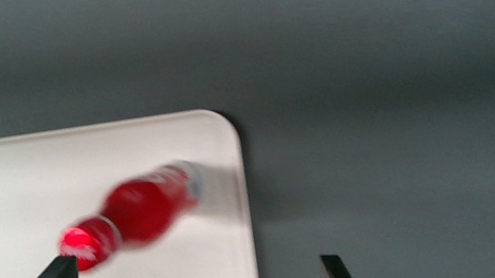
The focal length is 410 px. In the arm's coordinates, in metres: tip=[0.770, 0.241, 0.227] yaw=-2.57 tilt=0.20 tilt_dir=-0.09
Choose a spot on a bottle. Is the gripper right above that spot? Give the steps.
Bottle: at (143, 206)
Where the gripper would land: (250, 176)
Offset right in the image ≈ -0.060 m
Offset up in the image ≈ -0.003 m
Image right, in the arm's axes = (cos(yaw), sin(yaw)) = (cos(-2.57), sin(-2.57)) = (-0.841, -0.541)
Image up, in the arm's axes = (-sin(yaw), cos(yaw)) = (0.541, -0.841)
Move = offset right × image right + offset up × image up = -0.060 × (-0.841, -0.541) + (-0.003) × (0.541, -0.841) = (0.049, 0.035) m
Target = tip + move = (0.770, 0.241) + (0.049, 0.035) = (0.819, 0.276) m
Length of the move = √(0.049² + 0.035²) = 0.060 m
Lined up (within 0.02 m)? 0.060 ≥ 0.02, so no
